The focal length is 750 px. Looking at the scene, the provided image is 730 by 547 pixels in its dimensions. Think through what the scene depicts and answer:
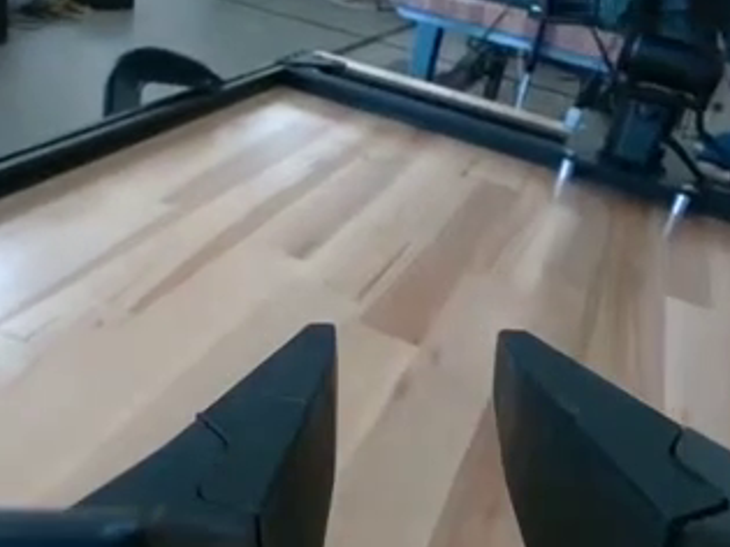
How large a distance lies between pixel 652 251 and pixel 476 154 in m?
0.20

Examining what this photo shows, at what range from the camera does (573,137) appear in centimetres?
71.4

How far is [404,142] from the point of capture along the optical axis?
701 millimetres

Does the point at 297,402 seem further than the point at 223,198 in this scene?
No

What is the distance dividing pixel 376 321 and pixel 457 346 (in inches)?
1.86

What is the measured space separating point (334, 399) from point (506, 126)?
704 mm

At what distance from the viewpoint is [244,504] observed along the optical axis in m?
0.06

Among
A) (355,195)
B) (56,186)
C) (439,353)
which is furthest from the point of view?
(355,195)

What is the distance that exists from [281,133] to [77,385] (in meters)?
0.38

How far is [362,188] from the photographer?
585 mm

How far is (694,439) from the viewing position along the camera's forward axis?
7.4 cm

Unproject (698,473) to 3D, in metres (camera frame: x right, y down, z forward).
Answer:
(0.029, 0.018, 0.066)

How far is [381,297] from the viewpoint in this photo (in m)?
0.45

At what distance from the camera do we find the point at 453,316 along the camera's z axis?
17.53 inches

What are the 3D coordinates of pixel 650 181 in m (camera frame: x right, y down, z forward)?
(0.259, -0.084, 0.680)

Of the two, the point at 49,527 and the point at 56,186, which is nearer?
the point at 49,527

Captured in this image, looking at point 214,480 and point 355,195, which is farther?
point 355,195

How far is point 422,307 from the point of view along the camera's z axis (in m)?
0.45

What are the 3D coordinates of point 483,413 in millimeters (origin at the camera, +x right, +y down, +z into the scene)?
(58, 68, 372)

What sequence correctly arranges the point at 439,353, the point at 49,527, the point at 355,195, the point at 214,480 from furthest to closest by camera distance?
the point at 355,195 → the point at 439,353 → the point at 214,480 → the point at 49,527

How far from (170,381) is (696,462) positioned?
30.9 cm

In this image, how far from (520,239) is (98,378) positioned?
1.064 ft

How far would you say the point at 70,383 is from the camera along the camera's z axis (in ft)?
1.11
